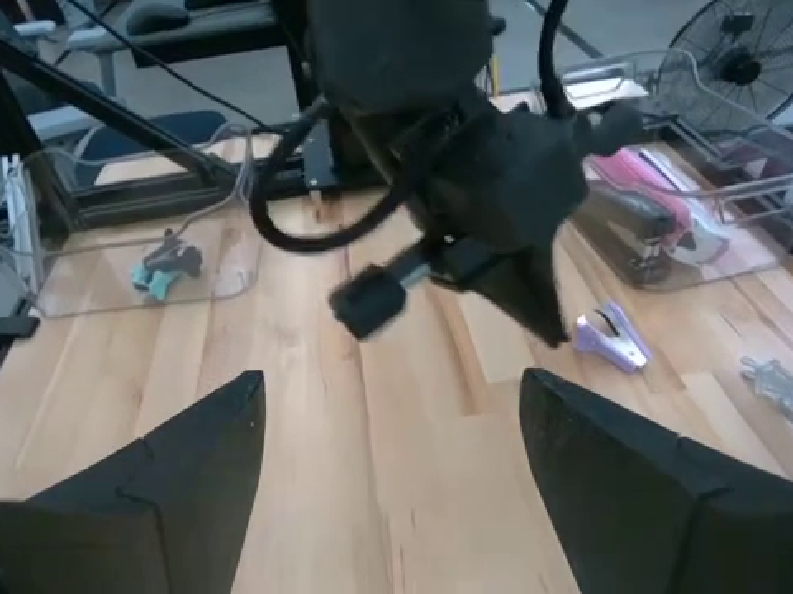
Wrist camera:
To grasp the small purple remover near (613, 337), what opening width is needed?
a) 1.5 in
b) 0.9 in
a)

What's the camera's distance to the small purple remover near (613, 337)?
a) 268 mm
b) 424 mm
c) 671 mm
b)

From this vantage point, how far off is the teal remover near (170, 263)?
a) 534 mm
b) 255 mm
a)

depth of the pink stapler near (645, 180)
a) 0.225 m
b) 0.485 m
b)

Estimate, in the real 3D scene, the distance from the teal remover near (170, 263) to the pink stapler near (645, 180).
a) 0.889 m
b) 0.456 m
b)

